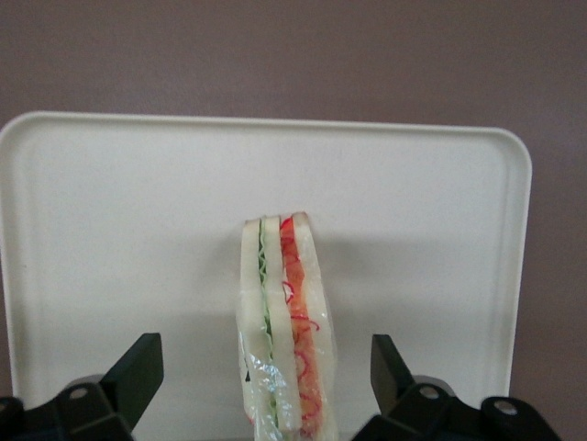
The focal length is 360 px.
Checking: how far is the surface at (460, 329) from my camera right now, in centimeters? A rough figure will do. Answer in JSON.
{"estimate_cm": 29}

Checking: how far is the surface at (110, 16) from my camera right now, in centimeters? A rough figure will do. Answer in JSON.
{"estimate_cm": 24}

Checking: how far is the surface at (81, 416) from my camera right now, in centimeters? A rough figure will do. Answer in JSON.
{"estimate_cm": 9}

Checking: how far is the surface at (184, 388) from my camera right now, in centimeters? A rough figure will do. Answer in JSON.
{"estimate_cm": 27}

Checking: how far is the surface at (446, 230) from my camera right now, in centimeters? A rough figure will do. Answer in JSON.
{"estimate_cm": 28}

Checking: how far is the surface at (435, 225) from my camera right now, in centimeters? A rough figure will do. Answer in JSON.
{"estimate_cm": 28}

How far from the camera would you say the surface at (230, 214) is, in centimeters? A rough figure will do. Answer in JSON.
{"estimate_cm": 26}

